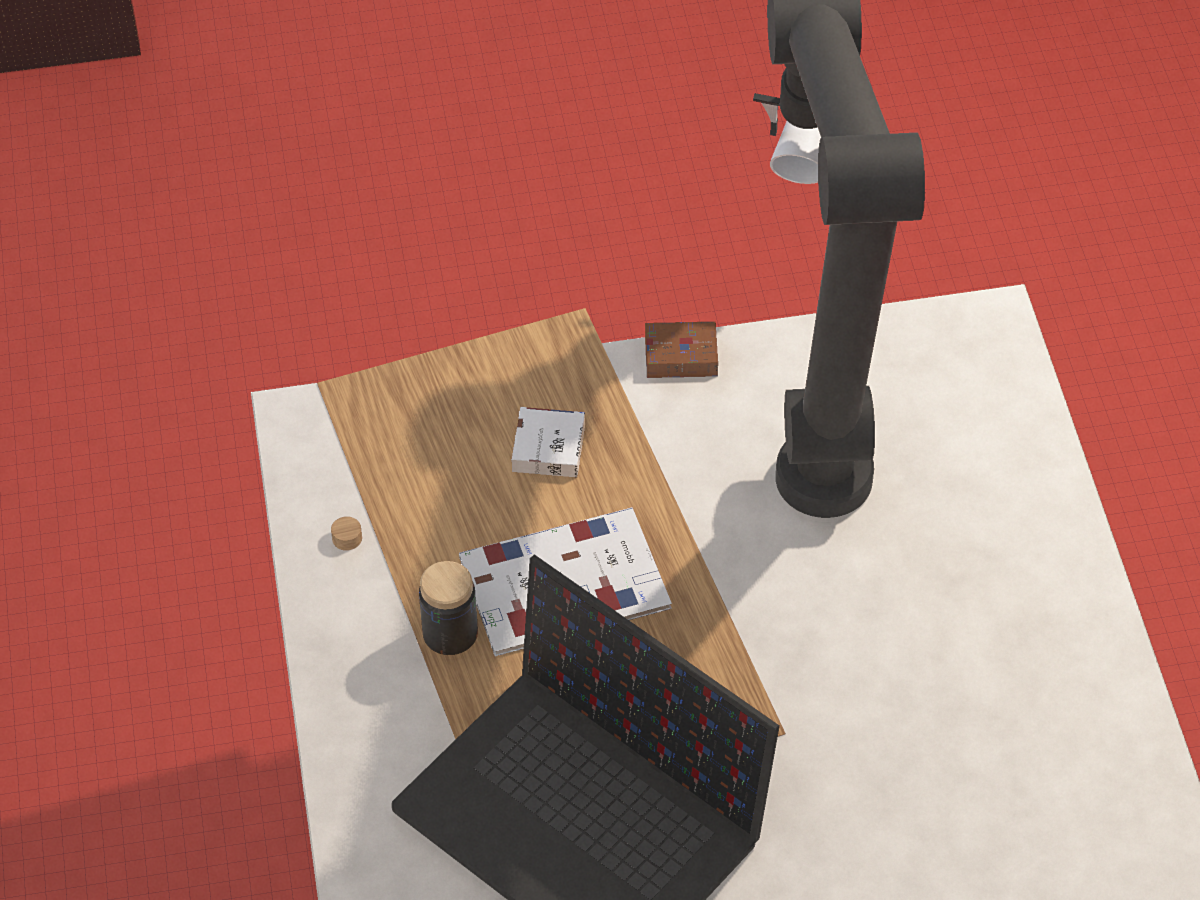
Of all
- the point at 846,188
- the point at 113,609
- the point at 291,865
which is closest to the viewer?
the point at 846,188

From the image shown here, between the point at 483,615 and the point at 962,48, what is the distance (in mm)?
2041

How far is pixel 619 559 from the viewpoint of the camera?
11.411 feet

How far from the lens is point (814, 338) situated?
3.270m

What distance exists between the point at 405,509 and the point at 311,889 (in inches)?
30.89

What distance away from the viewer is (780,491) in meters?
3.542

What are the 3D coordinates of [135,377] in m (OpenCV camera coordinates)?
(-0.744, -0.116, 4.645)

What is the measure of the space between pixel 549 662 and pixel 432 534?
28.2 cm

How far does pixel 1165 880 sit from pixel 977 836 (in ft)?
0.696

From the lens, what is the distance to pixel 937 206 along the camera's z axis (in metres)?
4.861

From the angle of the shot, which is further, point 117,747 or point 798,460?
point 117,747

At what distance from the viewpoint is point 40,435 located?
180.07 inches

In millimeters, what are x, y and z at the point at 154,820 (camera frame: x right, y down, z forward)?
(-637, 530, 4146)

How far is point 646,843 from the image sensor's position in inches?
127.47

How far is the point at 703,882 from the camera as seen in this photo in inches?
126.32

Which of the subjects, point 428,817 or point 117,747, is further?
point 117,747

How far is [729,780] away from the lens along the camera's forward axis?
3.201m
